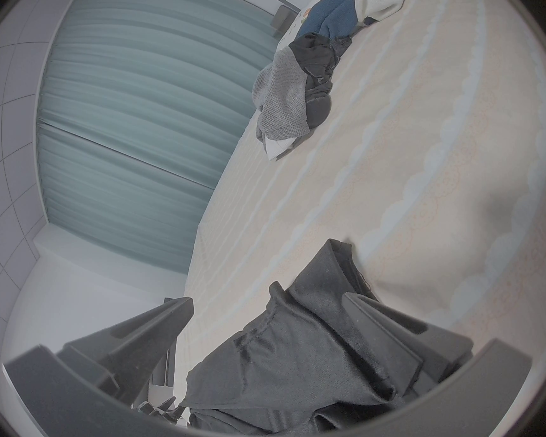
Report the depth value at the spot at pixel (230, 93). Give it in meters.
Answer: 1.110 m
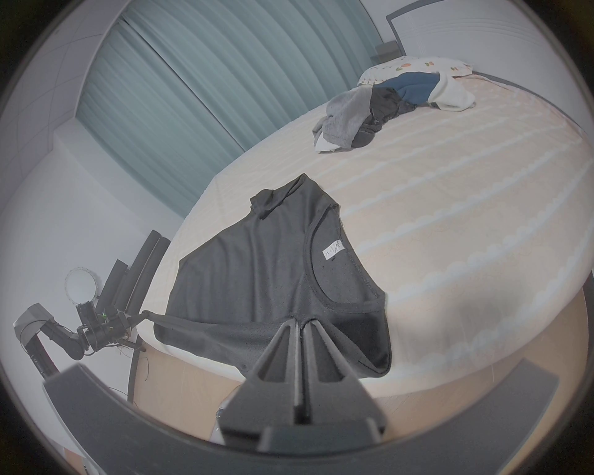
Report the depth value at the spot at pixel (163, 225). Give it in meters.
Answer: 1.901 m
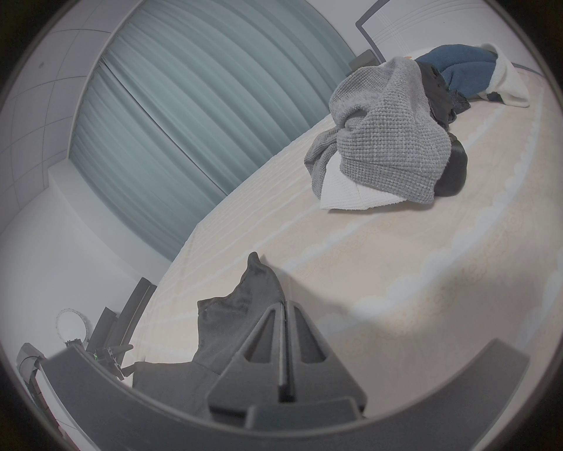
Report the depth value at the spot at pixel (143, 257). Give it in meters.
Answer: 1.612 m
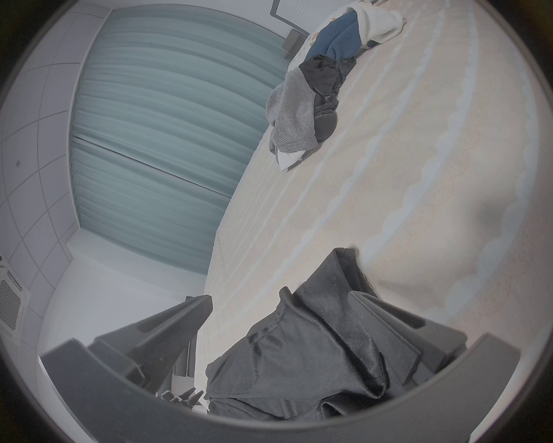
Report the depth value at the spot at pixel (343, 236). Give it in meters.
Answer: 0.153 m
